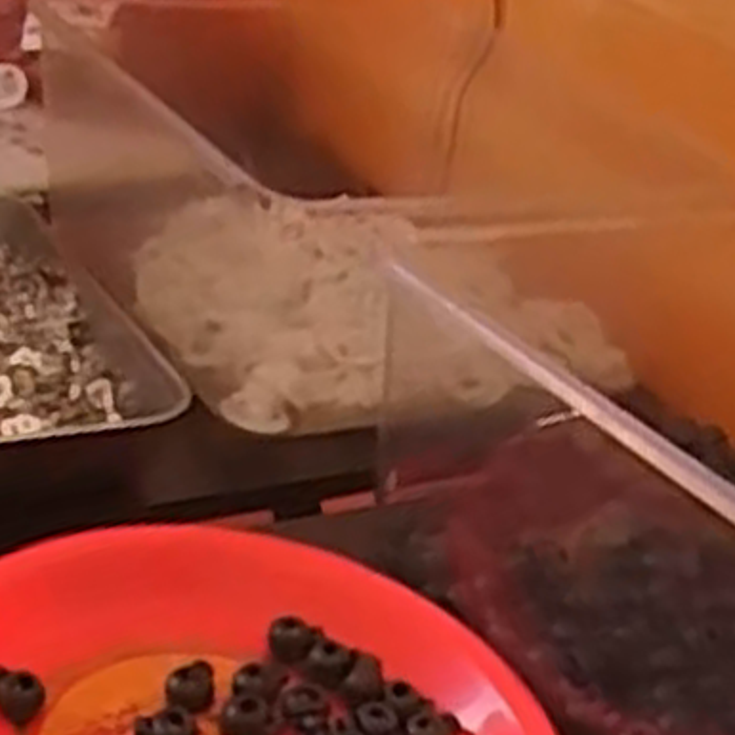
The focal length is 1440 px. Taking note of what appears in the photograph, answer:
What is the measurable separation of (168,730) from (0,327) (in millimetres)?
277

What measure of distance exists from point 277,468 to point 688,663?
21.9cm

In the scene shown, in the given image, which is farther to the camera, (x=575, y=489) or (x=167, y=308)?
(x=167, y=308)

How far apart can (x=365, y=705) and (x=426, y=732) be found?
0.024m

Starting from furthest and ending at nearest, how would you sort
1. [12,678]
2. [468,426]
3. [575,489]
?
[468,426] → [575,489] → [12,678]

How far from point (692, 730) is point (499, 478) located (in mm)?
154

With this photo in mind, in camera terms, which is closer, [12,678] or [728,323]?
[12,678]

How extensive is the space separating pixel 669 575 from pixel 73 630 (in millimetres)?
233

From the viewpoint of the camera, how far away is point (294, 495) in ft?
2.239

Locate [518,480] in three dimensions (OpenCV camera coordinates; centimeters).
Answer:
(6.5, 5.0, 64.3)

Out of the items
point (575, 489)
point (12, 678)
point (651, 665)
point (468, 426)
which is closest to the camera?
point (12, 678)

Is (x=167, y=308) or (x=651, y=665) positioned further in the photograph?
(x=167, y=308)

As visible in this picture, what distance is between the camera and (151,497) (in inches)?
24.91

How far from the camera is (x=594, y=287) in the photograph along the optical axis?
2.745 feet

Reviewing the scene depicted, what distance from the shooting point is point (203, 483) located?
0.656m

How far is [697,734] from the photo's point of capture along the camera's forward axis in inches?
20.61

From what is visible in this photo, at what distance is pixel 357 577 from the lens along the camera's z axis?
57.6 cm

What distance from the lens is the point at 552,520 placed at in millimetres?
630

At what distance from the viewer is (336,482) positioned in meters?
0.695

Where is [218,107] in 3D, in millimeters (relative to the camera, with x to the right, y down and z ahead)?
(-106, -184, 1025)

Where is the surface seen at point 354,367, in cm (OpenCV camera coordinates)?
(-0.7, 0.0, 73.5)

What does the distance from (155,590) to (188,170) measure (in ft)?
1.447

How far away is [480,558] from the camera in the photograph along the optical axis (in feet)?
1.983
